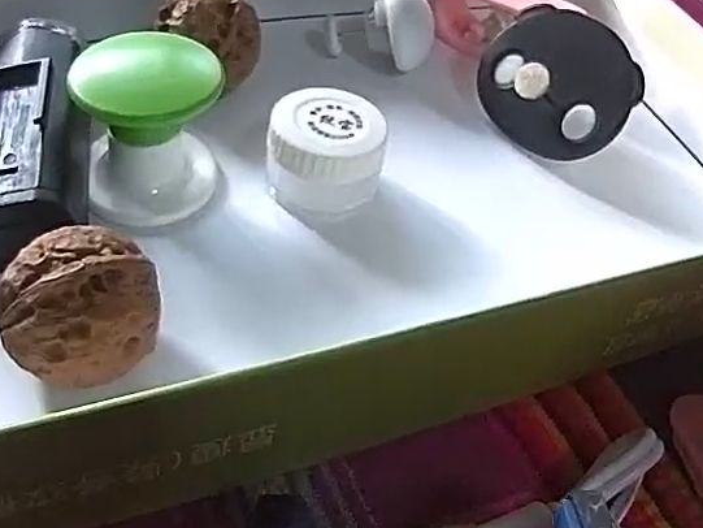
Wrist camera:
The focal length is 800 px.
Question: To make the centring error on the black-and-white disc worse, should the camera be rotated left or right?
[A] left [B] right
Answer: A

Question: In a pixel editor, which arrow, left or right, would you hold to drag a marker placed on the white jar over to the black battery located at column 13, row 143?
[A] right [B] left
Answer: B

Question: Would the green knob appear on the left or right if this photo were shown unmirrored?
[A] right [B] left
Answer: B

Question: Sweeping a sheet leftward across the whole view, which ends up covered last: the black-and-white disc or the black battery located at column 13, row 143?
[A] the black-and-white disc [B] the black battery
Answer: B

